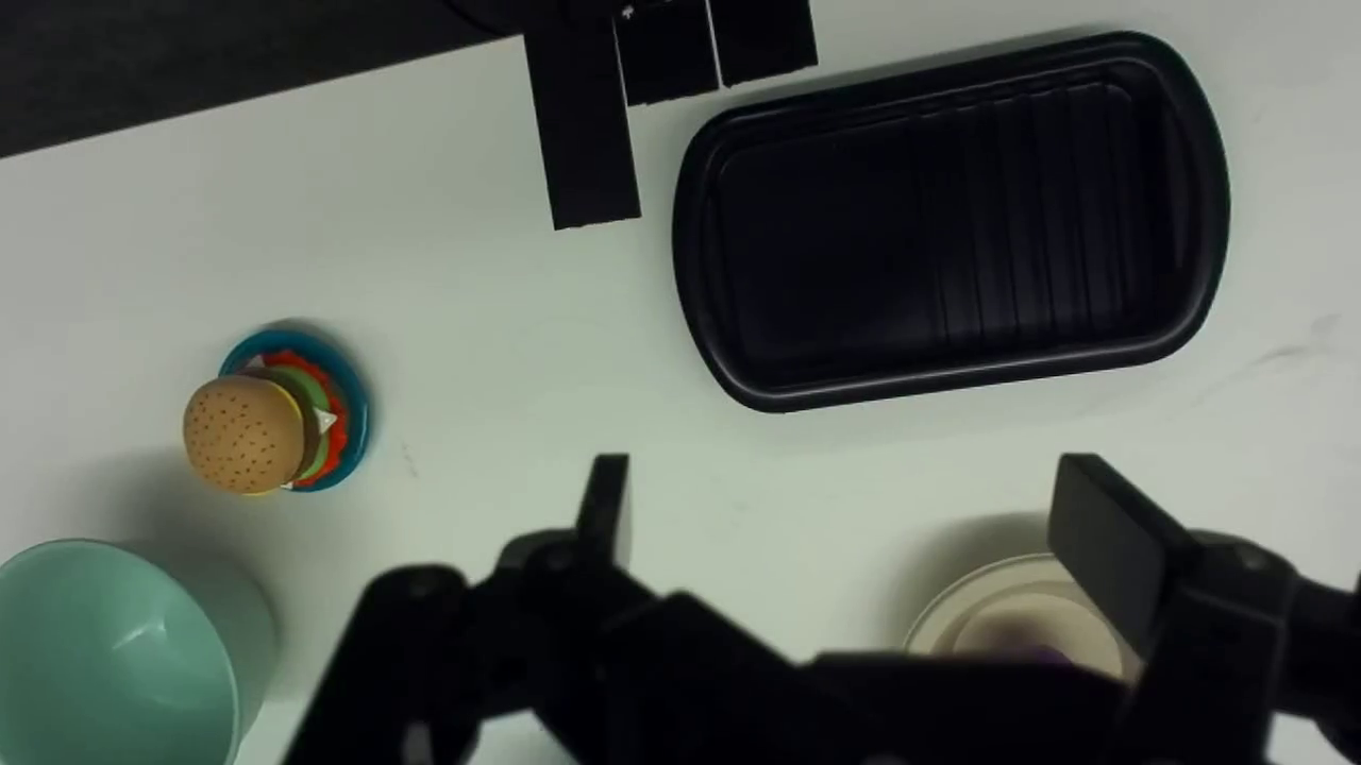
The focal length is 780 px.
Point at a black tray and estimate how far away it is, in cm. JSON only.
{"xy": [818, 266], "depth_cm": 40.4}
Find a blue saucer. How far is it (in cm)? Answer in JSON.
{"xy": [353, 408], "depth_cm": 45.4}
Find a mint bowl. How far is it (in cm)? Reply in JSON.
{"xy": [95, 658], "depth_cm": 47.1}
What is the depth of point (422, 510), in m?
0.471
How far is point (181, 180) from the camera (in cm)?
45.8
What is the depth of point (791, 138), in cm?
39.6
